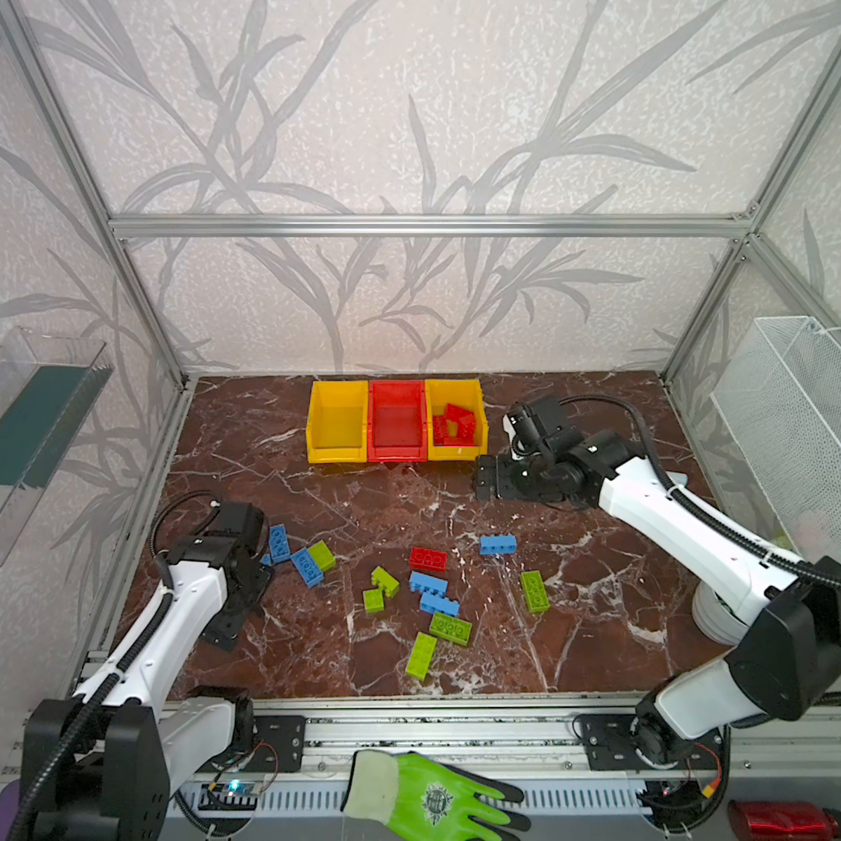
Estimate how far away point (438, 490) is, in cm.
103.1
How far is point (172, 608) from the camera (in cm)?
51.4
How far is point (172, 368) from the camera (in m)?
1.227
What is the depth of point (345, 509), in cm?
100.6
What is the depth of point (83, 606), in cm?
91.4
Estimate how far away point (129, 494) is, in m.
1.071
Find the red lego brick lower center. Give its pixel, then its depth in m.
(435, 561), 0.922 m
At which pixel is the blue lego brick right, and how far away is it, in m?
(491, 544), 0.932 m
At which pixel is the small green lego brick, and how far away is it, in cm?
(373, 601), 87.4 cm
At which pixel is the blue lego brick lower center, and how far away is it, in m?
(429, 602), 0.857 m
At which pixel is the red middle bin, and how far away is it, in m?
(397, 409), 1.176 m
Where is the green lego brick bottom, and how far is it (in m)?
(418, 664), 0.813 m
